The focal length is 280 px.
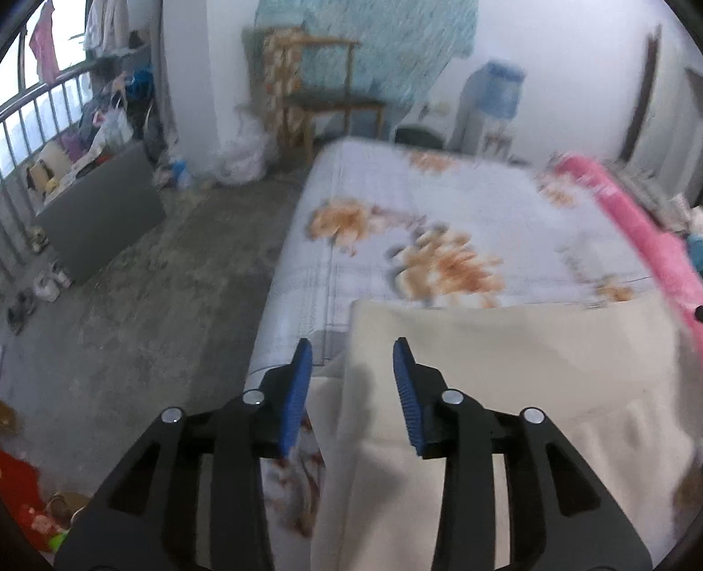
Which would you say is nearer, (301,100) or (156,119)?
(301,100)

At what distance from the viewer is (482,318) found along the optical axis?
6.80 inches

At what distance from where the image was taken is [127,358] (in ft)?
2.065

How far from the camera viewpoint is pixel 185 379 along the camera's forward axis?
2.059 ft

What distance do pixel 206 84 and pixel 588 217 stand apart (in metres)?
1.568

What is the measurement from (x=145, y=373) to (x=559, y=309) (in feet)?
2.978

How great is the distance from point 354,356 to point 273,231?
3.168ft

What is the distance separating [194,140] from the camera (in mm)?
1188

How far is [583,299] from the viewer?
0.806 ft

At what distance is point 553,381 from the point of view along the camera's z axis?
5.62 inches

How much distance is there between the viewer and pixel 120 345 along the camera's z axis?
65.2cm

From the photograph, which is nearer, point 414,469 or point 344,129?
point 414,469

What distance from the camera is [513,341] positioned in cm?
16.2

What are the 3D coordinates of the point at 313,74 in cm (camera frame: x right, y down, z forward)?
(-23.9, -130.5, 135.2)

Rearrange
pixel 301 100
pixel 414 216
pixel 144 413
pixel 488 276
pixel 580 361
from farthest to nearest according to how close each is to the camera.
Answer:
pixel 301 100
pixel 144 413
pixel 414 216
pixel 488 276
pixel 580 361

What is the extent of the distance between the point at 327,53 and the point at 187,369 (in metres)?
1.774

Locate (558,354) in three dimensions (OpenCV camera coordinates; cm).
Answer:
(14.6, 5.0, 15.3)

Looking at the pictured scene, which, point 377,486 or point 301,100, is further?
point 301,100

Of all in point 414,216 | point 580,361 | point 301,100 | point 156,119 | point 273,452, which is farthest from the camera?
point 156,119

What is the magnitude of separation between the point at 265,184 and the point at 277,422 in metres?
1.362

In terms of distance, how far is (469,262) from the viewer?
0.893ft

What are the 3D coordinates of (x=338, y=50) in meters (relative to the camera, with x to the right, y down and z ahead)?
(-0.083, -1.416, 1.236)

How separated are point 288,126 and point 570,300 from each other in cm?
155.6
